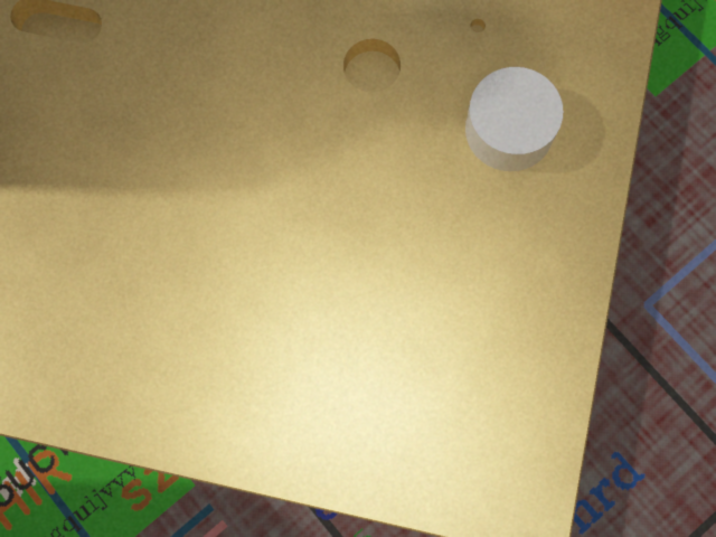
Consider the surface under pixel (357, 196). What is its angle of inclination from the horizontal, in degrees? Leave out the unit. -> 0
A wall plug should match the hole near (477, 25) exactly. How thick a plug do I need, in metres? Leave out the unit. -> 0.004
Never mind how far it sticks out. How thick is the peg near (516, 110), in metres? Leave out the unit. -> 0.023
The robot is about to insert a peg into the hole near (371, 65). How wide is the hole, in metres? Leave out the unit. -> 0.015
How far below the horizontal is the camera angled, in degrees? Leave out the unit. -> 77
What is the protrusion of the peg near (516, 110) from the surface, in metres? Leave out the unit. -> 0.013
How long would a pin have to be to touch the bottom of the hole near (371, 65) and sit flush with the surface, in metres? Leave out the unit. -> 0.008
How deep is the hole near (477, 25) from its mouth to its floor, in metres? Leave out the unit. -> 0.004
